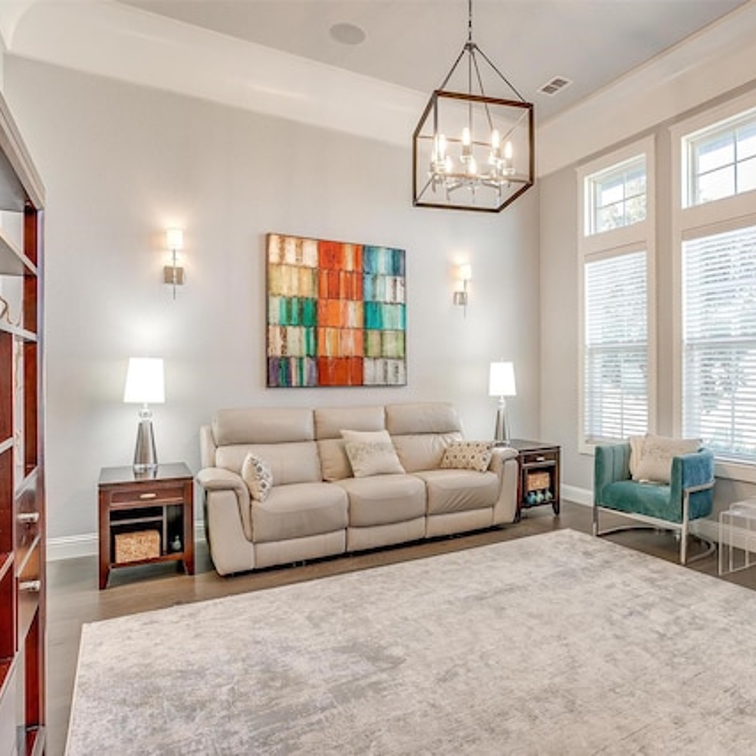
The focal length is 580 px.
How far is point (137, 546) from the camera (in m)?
3.637
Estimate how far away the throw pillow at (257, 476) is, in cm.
383.4
